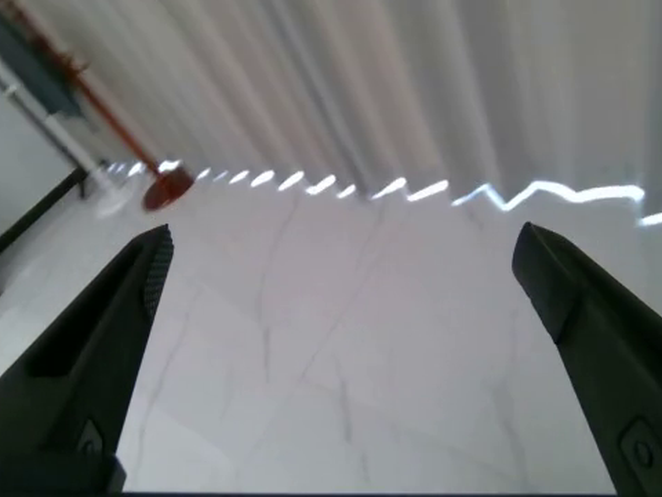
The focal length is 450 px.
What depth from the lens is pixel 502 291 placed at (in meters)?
1.22

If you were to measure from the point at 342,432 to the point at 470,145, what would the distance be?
90.3 centimetres

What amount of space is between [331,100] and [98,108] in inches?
62.49

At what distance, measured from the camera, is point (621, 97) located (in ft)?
3.40

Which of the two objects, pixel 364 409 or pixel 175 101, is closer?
pixel 364 409

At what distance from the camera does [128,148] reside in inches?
106.85

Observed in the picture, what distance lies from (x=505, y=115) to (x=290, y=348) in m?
0.94

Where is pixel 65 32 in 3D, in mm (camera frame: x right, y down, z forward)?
(-1288, -1050, 2068)

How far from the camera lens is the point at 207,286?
1.81 m

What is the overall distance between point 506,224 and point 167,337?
1.28 m

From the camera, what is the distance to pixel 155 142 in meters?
2.50

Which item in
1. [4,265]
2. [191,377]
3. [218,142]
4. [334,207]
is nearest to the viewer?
[191,377]

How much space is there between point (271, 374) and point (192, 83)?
1265mm

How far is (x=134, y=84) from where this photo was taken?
2121 mm

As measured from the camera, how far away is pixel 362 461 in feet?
3.55

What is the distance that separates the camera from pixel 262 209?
2.04 meters

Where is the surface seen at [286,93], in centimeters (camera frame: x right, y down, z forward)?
(-15.9, -55.1, 156.7)

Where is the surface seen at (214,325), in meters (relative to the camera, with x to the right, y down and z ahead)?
(-0.436, 0.288, 1.642)

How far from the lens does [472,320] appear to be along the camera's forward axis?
47.40 inches

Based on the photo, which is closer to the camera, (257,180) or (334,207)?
(334,207)

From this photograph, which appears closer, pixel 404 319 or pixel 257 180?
pixel 404 319

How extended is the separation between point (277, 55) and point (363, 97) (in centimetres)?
31.4

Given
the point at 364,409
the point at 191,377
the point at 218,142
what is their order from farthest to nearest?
the point at 218,142, the point at 191,377, the point at 364,409
